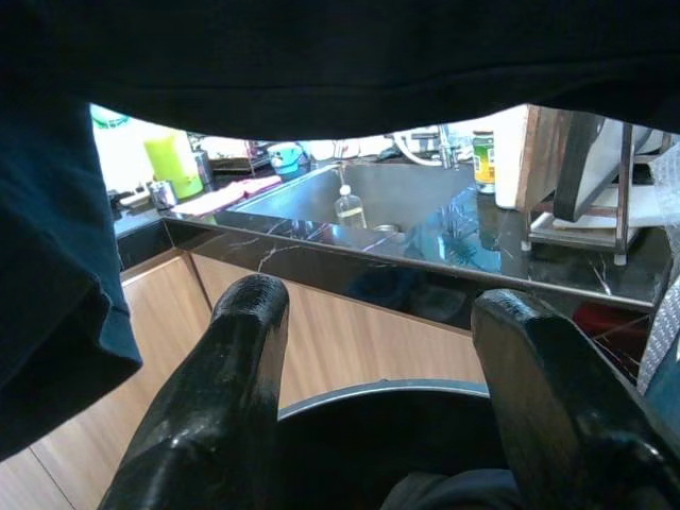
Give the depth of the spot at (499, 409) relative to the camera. 9.1 centimeters
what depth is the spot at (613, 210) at 47.8 centimeters
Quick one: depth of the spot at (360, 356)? 84.9 centimeters
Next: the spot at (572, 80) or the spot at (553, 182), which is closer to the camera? the spot at (572, 80)
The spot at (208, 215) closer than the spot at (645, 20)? no
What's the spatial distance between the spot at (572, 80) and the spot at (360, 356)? 77.0 centimeters
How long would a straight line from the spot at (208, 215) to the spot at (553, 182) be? 83.4 centimeters
